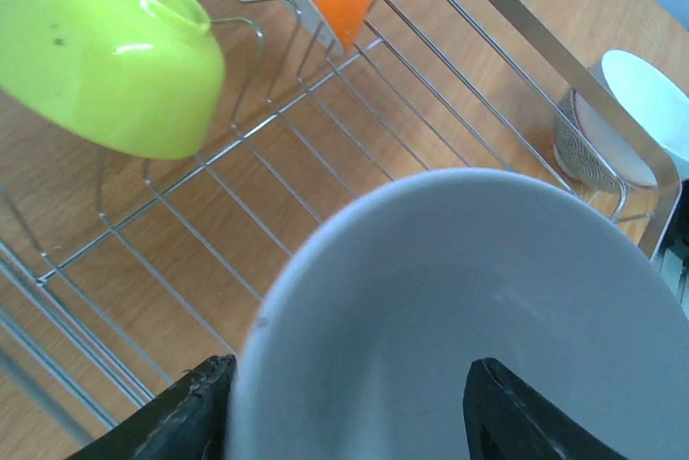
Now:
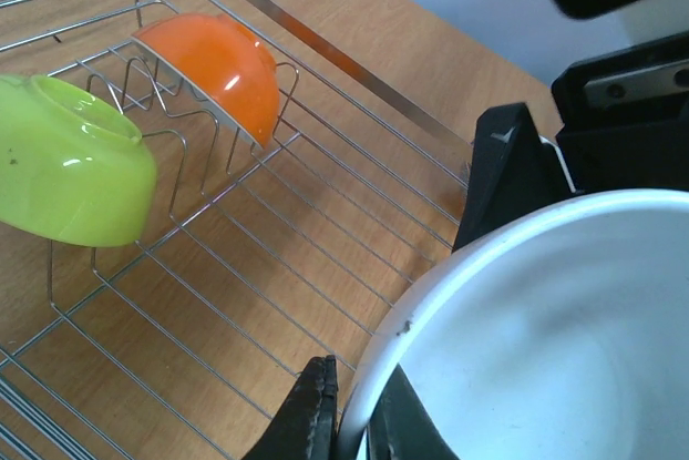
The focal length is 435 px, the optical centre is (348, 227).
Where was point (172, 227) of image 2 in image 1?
[232, 138]
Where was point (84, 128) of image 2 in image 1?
[144, 4]
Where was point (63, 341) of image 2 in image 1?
[110, 253]
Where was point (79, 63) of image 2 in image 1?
out of view
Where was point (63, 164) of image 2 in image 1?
[116, 51]
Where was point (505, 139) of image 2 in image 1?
moved
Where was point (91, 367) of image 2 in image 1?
[139, 284]
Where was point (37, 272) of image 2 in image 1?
[82, 171]
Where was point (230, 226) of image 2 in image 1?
[294, 141]
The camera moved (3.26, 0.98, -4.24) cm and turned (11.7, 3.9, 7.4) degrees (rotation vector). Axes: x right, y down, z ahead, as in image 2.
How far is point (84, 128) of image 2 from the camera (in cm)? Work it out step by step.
Match in image 1: (144, 4)
Lens distortion: small
Corrected for the turn = (144, 4) rotated by (-11.7, -3.9, -7.4) degrees = (102, 129)
Parallax in x = 102 - 84 = 18 px
Pixels from centre = 102 - 348 = -246 px
Depth = (focal length × move right - pixels from centre × move ahead) / parallax = (435 × 3.26 - (-246) × (-4.24)) / 18 = (1418.1 - 1043.04) / 18 = 375.06 / 18 = 20.8 cm
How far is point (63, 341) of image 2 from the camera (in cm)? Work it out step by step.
Match in image 1: (110, 253)
Lens distortion: small
Corrected for the turn = (110, 253) rotated by (-11.7, -3.9, -7.4) degrees = (71, 383)
Parallax in y = 383 - 341 = 42 px
Pixels from centre = 383 - 227 = 156 px
Depth = (focal length × move down - pixels from centre × move ahead) / parallax = (435 × 0.98 - 156 × (-4.24)) / 42 = (426.3 - (-661.44)) / 42 = 1087.74 / 42 = 25.9 cm
